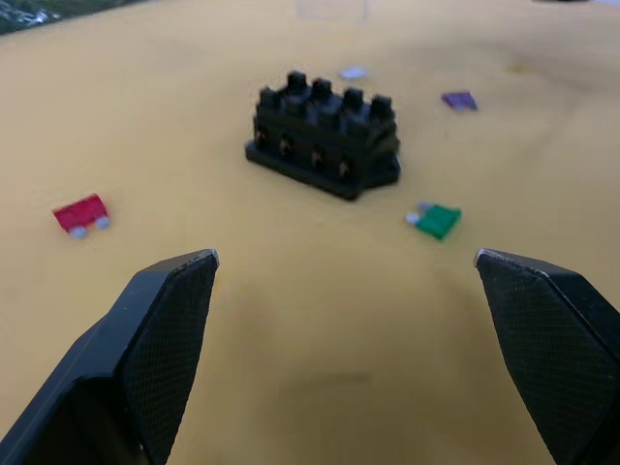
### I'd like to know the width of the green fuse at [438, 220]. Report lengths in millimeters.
18 millimetres

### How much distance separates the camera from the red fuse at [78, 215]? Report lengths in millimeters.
170 millimetres

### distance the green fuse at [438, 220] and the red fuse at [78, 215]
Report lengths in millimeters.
161 millimetres

